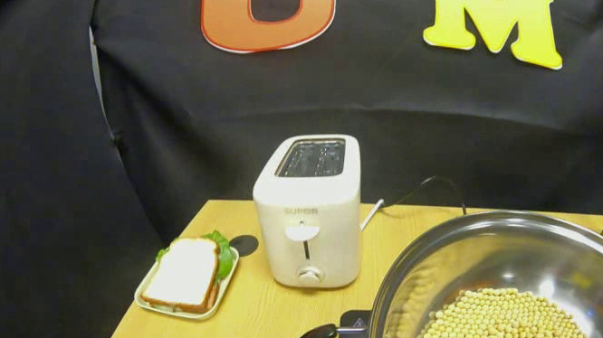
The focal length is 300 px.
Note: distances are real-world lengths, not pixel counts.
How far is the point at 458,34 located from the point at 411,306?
538 millimetres

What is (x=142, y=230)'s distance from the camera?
2.198ft

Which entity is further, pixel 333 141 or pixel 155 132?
pixel 155 132

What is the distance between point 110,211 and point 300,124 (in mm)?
506

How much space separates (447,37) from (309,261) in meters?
0.507

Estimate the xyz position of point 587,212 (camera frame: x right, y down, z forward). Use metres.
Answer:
(0.659, 0.066, 0.423)

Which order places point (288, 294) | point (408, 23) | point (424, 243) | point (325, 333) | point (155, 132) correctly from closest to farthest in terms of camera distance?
point (325, 333) < point (424, 243) < point (288, 294) < point (408, 23) < point (155, 132)

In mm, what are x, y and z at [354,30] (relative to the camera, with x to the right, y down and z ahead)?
(80, -288, 458)

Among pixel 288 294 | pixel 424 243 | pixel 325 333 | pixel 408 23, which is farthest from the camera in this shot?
pixel 408 23

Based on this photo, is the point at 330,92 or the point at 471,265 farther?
the point at 330,92

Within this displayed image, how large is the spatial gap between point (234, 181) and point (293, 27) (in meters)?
0.367

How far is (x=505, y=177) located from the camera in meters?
0.498

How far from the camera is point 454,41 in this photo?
17.70 inches

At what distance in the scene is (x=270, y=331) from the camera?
10.33 inches

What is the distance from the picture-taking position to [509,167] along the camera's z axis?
49.0cm

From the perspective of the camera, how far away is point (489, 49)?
447 millimetres

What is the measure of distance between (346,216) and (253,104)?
35.8cm

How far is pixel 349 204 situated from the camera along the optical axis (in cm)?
26.1

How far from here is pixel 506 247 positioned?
0.191 meters

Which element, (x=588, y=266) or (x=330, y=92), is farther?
(x=330, y=92)

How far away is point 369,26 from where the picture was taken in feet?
1.497

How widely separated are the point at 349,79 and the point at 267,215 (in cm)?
33.7

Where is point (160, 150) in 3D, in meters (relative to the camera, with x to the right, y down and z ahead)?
(-0.320, -0.063, 0.607)
